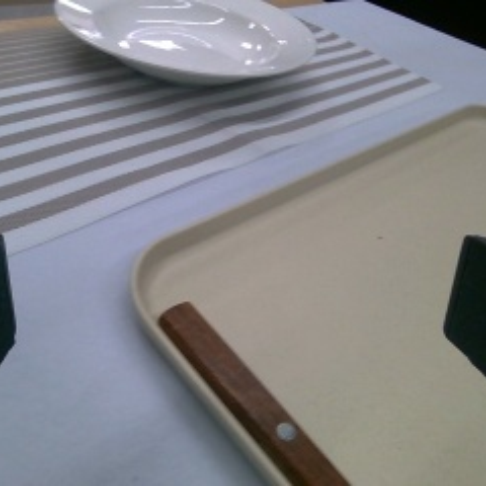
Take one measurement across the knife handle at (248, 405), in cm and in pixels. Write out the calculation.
Actual size ≈ 1.4 cm
Edges: (235, 417), (266, 390)
Size in pixels = √((266 − 235)² + (417 − 390)²) = 41 px
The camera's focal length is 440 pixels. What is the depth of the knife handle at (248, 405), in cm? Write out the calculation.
Depth = focal length × actual size / size in pixels = 440 × 1.4 / 41 = 15.0 cm
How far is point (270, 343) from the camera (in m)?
0.184
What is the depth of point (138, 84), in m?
0.339
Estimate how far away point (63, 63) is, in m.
0.348
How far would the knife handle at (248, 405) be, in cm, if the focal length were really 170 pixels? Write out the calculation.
Depth = focal length × actual size / size in pixels = 170 × 1.4 / 41 = 5.8 cm
